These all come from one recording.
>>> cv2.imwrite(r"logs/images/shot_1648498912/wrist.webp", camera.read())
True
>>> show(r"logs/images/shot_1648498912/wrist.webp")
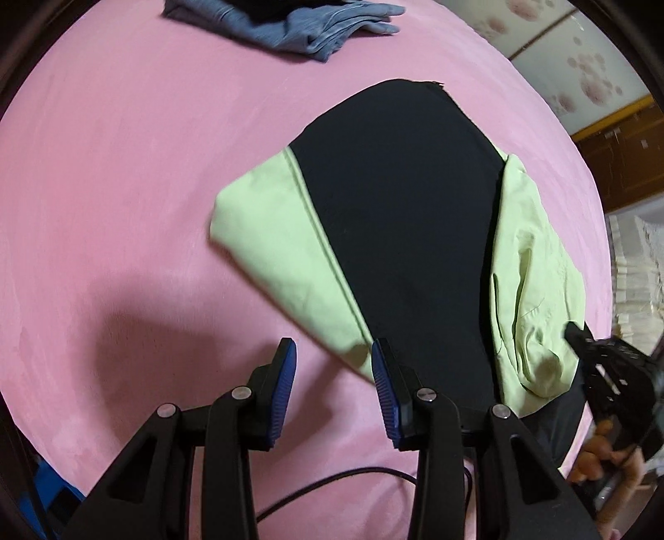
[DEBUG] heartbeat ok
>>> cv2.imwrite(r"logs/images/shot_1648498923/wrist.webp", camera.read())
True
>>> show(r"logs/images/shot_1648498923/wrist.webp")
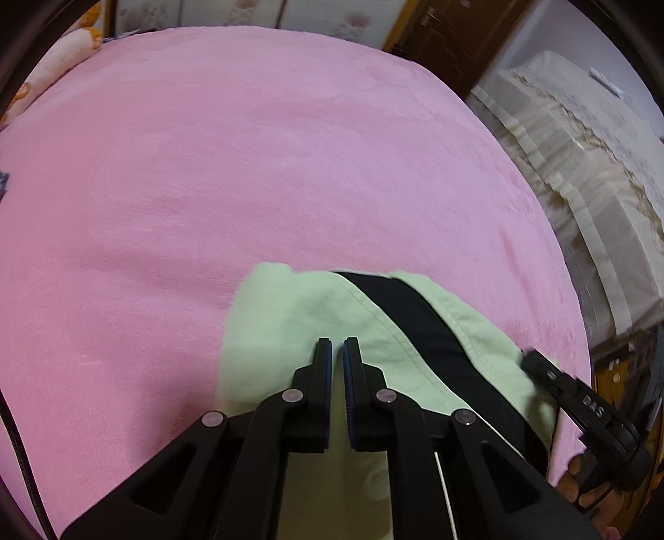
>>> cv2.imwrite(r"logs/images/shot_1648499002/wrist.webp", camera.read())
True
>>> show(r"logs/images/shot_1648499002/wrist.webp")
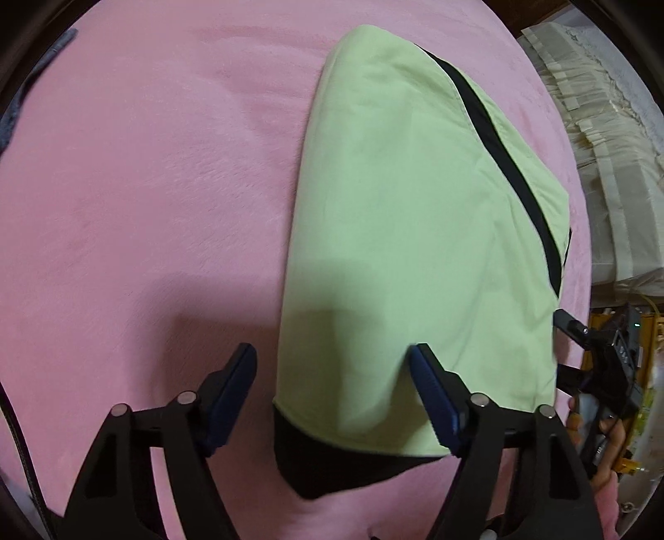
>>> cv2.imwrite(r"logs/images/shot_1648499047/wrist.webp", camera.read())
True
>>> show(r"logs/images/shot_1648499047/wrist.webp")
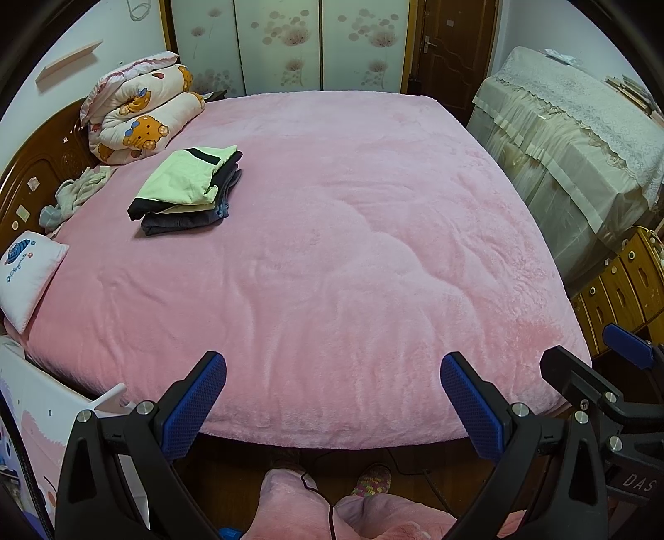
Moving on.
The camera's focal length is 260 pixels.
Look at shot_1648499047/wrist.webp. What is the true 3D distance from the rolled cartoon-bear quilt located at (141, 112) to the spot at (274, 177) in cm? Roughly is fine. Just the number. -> 95
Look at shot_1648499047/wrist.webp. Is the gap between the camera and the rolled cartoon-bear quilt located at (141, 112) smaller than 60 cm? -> no
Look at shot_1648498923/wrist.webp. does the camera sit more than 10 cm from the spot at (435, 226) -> yes
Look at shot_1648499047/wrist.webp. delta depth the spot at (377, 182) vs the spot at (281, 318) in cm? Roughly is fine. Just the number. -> 22
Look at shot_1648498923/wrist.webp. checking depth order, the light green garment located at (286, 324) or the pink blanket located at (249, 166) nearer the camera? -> light green garment
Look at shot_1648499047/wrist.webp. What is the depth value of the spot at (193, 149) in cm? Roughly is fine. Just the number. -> 68
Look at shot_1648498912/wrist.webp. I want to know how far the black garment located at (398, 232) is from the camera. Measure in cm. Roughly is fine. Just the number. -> 16
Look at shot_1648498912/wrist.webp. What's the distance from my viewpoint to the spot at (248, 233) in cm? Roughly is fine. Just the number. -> 12
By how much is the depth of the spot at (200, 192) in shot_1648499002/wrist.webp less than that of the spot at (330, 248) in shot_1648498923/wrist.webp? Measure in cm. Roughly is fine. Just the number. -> 6
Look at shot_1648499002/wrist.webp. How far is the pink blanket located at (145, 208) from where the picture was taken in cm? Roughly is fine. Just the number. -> 12
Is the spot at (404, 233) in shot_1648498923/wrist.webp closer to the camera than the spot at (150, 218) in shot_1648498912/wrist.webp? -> no
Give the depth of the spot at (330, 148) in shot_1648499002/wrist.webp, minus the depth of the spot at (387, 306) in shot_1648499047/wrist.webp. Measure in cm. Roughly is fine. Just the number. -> -34
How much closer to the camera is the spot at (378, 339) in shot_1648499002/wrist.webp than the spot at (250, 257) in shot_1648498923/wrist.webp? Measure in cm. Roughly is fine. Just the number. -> 5
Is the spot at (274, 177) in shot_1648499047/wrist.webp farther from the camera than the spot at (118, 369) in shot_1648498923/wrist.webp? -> yes
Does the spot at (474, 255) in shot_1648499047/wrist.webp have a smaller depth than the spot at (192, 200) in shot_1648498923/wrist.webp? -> no
